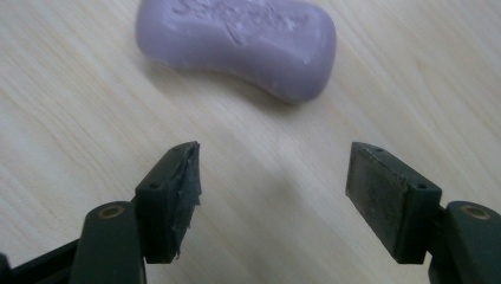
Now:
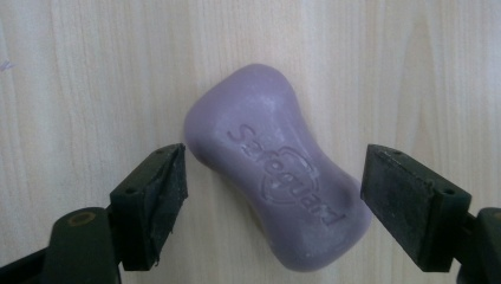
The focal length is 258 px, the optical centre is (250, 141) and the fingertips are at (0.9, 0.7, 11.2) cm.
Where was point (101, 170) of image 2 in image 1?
[112, 162]
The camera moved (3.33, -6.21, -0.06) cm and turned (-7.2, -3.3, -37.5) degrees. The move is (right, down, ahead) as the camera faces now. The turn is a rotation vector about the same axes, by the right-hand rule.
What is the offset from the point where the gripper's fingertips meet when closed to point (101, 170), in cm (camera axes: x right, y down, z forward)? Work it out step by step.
Match in image 1: (112, 162)
Lens distortion: small
Without the rotation = (112, 162) rotated by (7.2, 3.3, 37.5) degrees = (153, 49)
Shift in y = 49 - 170 = -121 px
Pixels from centre = 49 - 141 = -92 px
Depth = (focal length × move down - pixels from centre × move ahead) / shift = (258 × (-6.21) - (-92) × (-0.06)) / (-121) = (-1602.18 - 5.52) / (-121) = -1607.7 / (-121) = 13.3 cm
Right of the camera = (x - centre x) × depth / focal length = (101 - 250) × 13.3 / 258 = -7.7 cm
Down from the camera = (y - centre y) × depth / focal length = (170 - 141) × 13.3 / 258 = 1.5 cm
From the fingertips = (right, down, depth) - fingertips = (-7.7, 1.5, 13.3) - (0.9, 0.7, 11.2) = (-8.6, 0.8, 2.1) cm
Is that point where the fingertips would close? no
